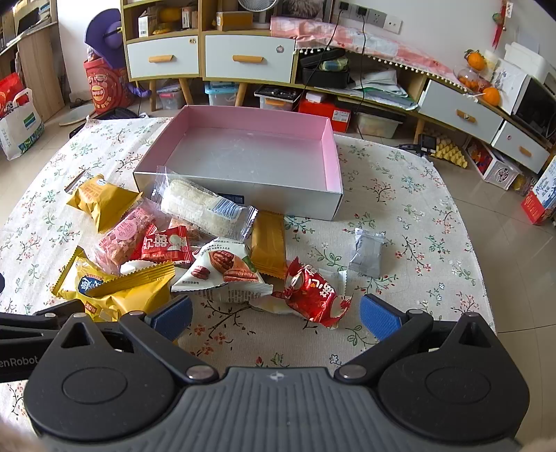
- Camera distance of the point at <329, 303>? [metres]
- About 0.205 m
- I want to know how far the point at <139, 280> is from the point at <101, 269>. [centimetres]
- About 10.1 cm
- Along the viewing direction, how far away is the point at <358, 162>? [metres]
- About 0.405 m
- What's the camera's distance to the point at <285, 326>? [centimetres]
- About 22.9 cm
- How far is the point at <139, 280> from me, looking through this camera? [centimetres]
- About 16.8 cm
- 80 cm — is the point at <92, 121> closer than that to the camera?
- Yep
